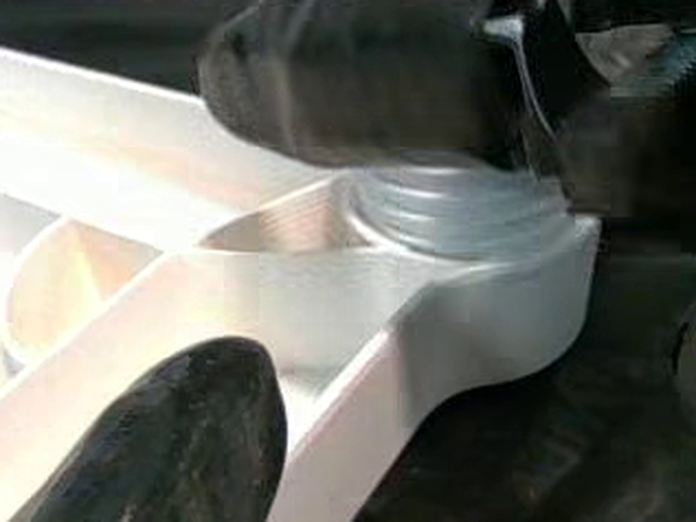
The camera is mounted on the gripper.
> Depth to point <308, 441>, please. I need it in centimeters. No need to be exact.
12 centimeters
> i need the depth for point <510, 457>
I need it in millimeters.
155 millimeters
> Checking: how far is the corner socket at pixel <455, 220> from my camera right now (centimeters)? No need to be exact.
15 centimeters
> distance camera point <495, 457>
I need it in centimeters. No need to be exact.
16 centimeters
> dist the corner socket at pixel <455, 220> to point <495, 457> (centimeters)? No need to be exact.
4 centimeters
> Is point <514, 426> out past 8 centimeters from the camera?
yep
